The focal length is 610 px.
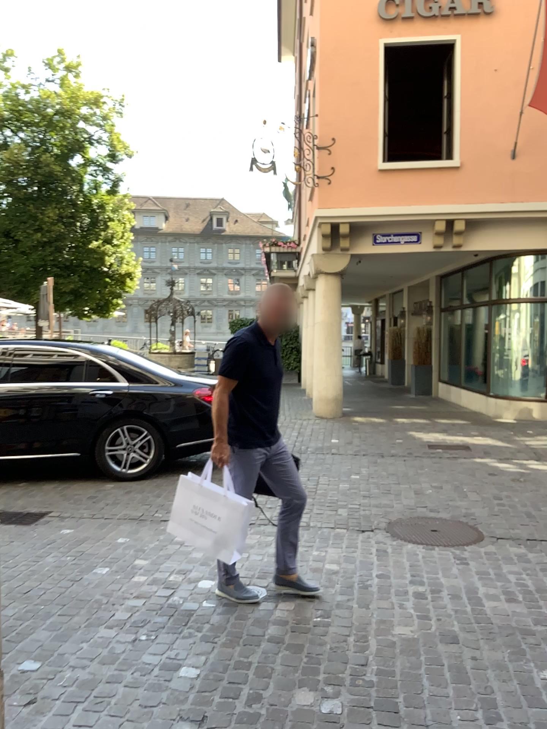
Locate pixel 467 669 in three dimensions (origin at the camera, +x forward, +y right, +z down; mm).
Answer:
(2713, 854, 1362)

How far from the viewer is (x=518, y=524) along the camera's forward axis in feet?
16.0

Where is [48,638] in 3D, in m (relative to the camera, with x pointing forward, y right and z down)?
(2.98, -1.10, 1.34)

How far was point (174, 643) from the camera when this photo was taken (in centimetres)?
291

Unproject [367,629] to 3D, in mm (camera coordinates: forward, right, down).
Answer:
(3082, 468, 1346)

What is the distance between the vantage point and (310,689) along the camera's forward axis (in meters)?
2.54

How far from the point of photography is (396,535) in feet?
15.0

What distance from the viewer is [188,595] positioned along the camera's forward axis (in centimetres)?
349

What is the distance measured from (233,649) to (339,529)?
195 centimetres

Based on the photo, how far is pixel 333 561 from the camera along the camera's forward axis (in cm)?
404

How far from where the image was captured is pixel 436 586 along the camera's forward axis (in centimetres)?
364

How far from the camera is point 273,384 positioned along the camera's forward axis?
3346 mm

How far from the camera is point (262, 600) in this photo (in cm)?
339

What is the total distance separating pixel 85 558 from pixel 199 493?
54.5 inches

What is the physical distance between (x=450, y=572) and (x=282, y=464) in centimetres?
138
